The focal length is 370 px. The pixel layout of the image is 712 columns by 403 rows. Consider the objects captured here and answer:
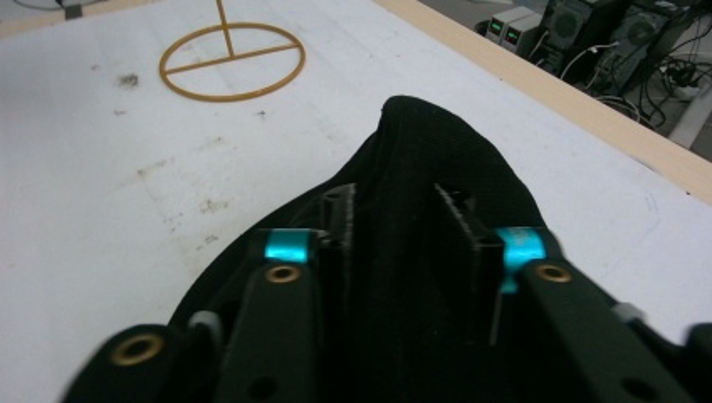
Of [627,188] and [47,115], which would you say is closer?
[627,188]

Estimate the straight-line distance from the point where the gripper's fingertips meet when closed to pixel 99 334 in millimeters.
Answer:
208

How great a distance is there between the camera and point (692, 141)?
1224 mm

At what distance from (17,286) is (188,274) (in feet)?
0.35

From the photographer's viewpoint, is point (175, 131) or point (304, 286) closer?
point (304, 286)

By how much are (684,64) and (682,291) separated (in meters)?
1.86

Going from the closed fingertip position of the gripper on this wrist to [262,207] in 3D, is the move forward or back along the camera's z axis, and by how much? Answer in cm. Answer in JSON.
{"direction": "forward", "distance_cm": 17.0}

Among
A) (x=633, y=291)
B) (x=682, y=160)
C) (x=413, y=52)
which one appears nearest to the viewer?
(x=633, y=291)

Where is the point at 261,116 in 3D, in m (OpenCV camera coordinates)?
(-0.091, -0.081, 0.351)

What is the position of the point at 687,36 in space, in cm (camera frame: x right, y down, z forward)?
(137.3, -68.3, 150.7)

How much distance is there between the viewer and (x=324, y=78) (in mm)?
396

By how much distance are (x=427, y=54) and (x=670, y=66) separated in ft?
5.74

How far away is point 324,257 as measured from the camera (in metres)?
0.08

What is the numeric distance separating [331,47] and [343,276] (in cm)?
41.0

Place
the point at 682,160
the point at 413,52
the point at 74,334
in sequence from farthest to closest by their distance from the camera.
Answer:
the point at 413,52 → the point at 682,160 → the point at 74,334

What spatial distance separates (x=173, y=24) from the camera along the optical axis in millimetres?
465

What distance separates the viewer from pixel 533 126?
0.35 metres

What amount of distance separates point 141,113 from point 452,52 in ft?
1.14

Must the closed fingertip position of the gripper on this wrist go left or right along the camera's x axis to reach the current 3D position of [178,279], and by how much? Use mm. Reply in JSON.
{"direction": "left", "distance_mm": 127}

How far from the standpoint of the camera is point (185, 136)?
1.085ft

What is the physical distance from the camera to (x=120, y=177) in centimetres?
29.8

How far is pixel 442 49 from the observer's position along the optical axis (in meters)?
0.44

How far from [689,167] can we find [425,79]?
25.9 centimetres

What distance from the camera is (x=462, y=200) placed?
0.315 feet

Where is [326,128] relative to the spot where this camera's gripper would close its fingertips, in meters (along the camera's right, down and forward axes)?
(-0.036, -0.074, 0.230)

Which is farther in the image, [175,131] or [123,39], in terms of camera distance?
[123,39]

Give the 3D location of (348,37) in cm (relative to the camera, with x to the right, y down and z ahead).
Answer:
(-1.0, -20.3, 45.3)
